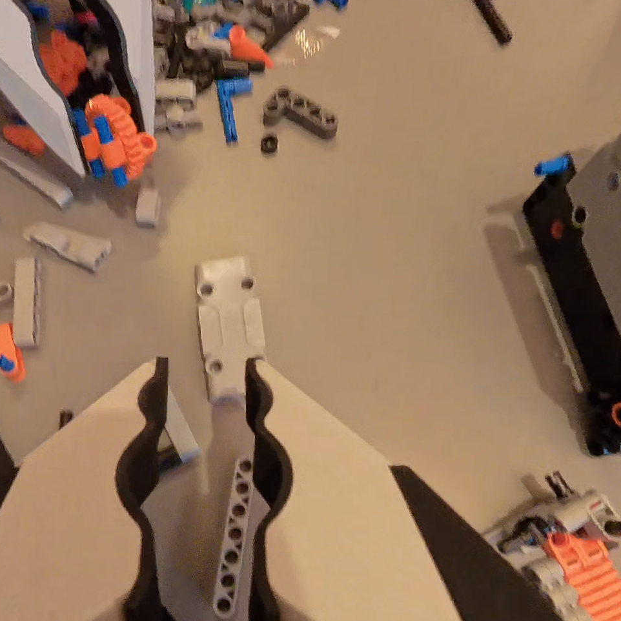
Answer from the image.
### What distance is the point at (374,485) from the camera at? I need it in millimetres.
about 89 millimetres

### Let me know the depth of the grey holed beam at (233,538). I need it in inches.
about 6.7 inches

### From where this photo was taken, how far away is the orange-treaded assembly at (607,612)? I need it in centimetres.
about 17.4 centimetres

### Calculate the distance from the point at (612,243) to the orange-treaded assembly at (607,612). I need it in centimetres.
about 11.7 centimetres

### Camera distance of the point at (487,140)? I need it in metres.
about 0.258 metres

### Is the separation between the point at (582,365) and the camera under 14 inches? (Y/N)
Y

